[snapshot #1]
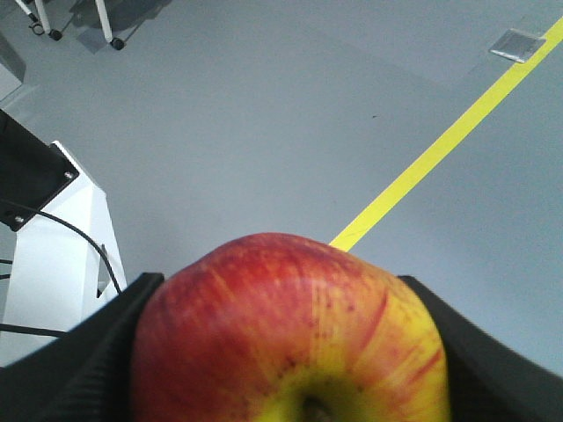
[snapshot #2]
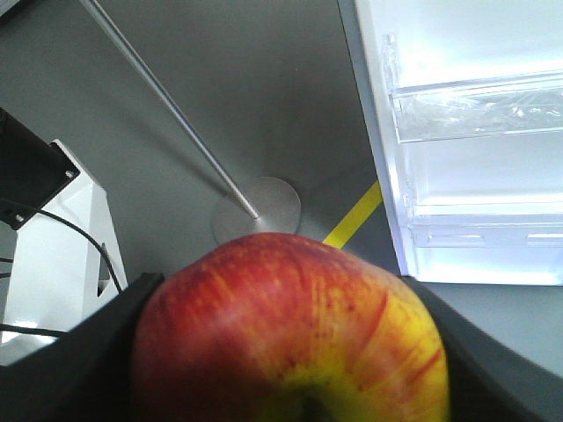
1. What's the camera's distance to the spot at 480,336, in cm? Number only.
9
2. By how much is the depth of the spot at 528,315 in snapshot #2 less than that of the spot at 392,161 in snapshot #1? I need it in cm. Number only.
36
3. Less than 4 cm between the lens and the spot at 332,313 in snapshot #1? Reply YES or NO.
NO
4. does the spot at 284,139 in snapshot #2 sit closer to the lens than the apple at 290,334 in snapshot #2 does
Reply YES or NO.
NO
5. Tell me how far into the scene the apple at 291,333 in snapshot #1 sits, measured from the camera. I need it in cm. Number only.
8
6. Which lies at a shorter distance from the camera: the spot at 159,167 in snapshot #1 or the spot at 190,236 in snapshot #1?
spot at 190,236 in snapshot #1
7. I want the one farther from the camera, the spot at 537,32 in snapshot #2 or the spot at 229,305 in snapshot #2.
spot at 537,32 in snapshot #2
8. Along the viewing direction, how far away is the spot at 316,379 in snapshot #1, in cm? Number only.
8
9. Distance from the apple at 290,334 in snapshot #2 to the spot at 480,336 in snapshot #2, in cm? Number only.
4
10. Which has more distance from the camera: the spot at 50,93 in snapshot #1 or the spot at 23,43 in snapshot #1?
spot at 23,43 in snapshot #1
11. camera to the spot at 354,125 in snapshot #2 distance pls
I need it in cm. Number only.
139
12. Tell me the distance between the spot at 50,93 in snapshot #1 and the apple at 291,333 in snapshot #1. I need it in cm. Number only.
233
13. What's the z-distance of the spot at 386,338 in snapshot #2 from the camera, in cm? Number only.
8
